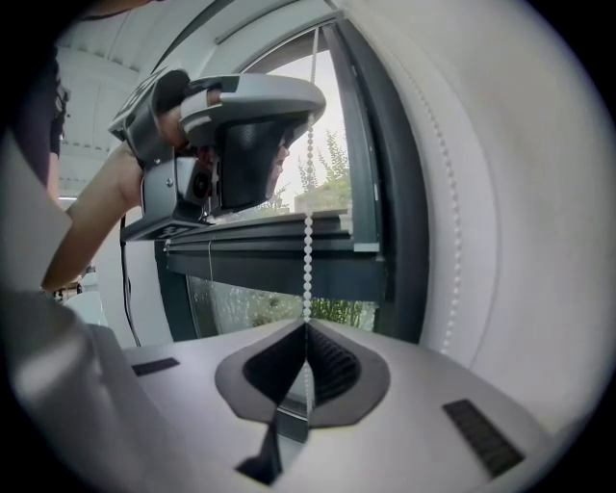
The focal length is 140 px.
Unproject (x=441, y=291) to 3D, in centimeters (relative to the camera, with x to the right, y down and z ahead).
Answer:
(11.4, 3.9, 9.8)

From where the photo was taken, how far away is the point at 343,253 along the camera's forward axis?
21.0cm

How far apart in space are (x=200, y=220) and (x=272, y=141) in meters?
0.093

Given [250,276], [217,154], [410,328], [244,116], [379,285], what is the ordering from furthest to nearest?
1. [250,276]
2. [379,285]
3. [410,328]
4. [217,154]
5. [244,116]

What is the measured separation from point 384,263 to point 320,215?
114mm

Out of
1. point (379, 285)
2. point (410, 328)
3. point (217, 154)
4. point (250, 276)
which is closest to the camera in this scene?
point (217, 154)

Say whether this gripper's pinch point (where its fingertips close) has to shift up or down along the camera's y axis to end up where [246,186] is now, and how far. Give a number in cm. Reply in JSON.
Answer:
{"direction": "up", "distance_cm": 10.6}

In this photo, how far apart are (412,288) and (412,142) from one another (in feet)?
0.527

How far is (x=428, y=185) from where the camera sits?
0.378 ft

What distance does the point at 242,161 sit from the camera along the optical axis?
0.107 m

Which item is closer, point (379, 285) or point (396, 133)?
point (396, 133)

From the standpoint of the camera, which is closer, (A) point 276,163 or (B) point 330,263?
(A) point 276,163

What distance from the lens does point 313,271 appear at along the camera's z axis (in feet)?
0.734

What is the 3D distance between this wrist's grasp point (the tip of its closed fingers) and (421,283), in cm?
12.2

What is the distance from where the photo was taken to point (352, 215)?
0.184 meters

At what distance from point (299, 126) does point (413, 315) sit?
0.210 metres

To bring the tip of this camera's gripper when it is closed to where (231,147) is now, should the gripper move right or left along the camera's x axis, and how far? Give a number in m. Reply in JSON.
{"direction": "left", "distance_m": 0.060}

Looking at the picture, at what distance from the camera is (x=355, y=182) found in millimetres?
181

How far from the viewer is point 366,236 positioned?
0.179 metres

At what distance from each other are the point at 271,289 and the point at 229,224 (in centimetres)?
16.2

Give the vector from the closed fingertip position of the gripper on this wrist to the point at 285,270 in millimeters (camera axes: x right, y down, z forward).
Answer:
(-34, -13, 134)

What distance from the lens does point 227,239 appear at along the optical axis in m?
0.274

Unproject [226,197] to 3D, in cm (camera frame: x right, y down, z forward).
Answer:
(-7.3, -4.2, 11.4)

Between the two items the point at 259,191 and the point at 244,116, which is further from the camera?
the point at 259,191

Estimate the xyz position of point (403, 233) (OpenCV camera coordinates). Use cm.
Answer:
(9.4, -1.3, 13.1)

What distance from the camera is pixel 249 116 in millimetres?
83

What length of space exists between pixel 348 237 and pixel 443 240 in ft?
0.368
